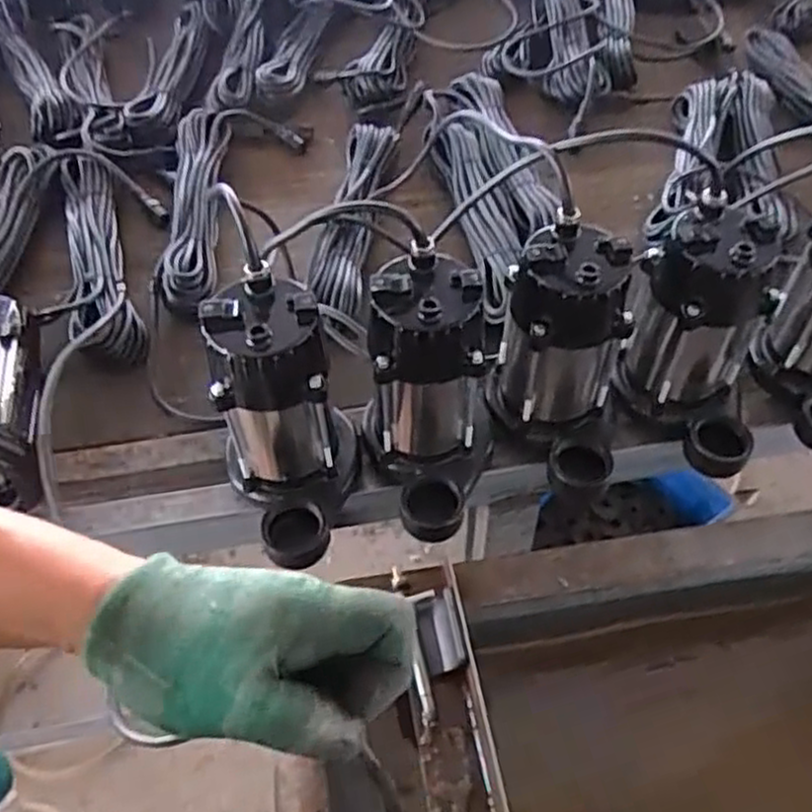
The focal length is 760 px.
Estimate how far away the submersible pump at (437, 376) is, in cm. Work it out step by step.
Opposite edges: (429, 245), (427, 542)
Real size ~ 24.4 cm
Size in pixels = sqrt((429 - 427)**2 + (542 - 245)**2) = 297 px
Depth = focal length * real size / size in pixels = 760 * 24.4 / 297 = 62.4 cm
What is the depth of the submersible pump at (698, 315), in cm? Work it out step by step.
Opposite edges: (725, 193), (685, 459)
Real size ~ 23.6 cm
Size in pixels = sqrt((725 - 685)**2 + (459 - 193)**2) = 269 px
Depth = focal length * real size / size in pixels = 760 * 23.6 / 269 = 66.7 cm
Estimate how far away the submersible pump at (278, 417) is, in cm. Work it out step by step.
Opposite edges: (237, 281), (323, 557)
Real size ~ 24.6 cm
Size in pixels = sqrt((323 - 237)**2 + (557 - 281)**2) = 289 px
Depth = focal length * real size / size in pixels = 760 * 24.6 / 289 = 64.7 cm
